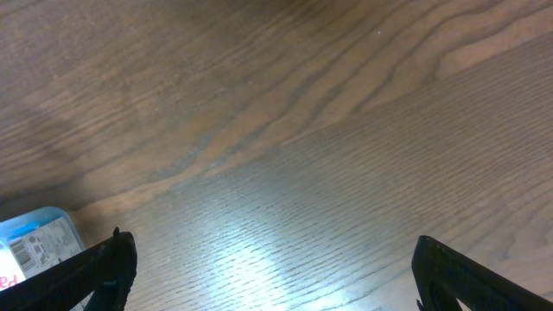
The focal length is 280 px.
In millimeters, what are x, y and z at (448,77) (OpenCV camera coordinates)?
(149, -66, 238)

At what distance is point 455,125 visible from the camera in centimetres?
24.3

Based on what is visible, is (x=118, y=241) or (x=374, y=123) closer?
(x=118, y=241)

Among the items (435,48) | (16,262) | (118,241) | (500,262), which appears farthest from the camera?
(500,262)

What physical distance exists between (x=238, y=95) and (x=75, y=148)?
15.7 centimetres

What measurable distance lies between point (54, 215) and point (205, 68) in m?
0.187

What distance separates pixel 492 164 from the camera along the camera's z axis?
0.810ft

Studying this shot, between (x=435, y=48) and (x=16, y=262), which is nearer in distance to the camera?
(x=16, y=262)

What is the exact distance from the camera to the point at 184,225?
260 mm

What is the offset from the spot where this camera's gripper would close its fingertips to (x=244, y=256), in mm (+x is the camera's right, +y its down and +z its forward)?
(-27, 61, 168)

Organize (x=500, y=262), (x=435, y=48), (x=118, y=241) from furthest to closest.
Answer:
(x=500, y=262)
(x=435, y=48)
(x=118, y=241)

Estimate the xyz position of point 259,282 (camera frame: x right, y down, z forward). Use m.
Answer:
(-0.014, 0.122, 0.266)

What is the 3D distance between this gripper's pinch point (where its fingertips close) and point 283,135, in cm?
16.1

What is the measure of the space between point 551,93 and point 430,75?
0.104m

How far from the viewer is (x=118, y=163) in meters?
0.254

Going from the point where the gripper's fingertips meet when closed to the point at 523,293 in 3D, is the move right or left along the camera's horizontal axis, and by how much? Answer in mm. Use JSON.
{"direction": "right", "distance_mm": 54}

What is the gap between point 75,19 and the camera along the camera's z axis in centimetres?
23.8

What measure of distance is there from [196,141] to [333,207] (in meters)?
0.137

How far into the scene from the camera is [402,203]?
9.97 inches

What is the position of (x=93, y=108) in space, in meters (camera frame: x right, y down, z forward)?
(-0.160, -0.041, 0.248)

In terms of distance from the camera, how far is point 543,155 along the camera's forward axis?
245 mm

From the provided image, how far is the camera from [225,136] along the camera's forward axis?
0.248 m

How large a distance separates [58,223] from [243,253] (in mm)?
164

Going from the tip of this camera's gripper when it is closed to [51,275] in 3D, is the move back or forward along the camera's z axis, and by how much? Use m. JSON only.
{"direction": "back", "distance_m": 0.031}

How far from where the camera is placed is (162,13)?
0.236 m

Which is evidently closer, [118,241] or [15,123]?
[118,241]

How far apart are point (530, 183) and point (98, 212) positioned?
395mm
